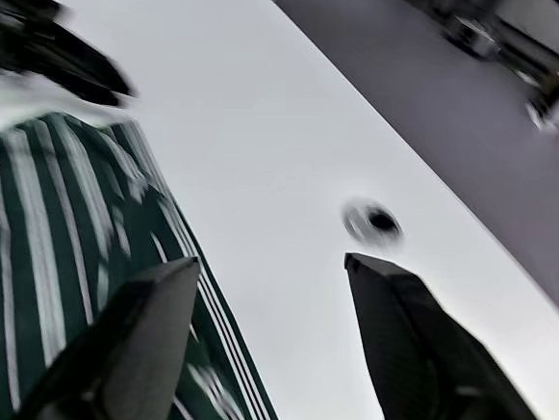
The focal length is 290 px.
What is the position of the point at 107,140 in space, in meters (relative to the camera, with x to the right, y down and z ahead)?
(-0.155, -0.063, 0.271)

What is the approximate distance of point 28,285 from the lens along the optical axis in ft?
0.599

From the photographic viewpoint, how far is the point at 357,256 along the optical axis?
0.100m

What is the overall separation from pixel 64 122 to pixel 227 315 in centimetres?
22.9

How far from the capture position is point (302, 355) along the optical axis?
20.0 centimetres

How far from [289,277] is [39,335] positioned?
0.165 metres

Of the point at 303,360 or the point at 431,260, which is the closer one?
the point at 303,360

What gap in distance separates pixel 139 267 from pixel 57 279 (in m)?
0.048

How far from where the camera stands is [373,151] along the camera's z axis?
0.368m

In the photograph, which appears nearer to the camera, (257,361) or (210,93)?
(257,361)

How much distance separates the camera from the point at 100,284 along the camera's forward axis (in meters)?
0.193

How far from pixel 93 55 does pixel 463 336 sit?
327mm

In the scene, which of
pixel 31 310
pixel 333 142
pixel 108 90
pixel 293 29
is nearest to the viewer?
pixel 31 310

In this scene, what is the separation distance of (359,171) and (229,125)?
159mm

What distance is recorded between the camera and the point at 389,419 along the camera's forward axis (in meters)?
0.066

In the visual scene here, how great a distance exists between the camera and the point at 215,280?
220 mm

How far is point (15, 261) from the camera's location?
7.45 inches

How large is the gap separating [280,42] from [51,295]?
475 mm

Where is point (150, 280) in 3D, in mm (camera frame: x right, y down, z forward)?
(-32, 18, 73)

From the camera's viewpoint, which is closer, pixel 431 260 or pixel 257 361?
pixel 257 361

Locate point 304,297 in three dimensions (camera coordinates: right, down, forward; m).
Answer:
(0.020, 0.070, 0.230)

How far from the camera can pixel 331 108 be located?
408 mm

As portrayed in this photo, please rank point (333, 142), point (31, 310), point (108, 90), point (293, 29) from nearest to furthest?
point (31, 310)
point (108, 90)
point (333, 142)
point (293, 29)
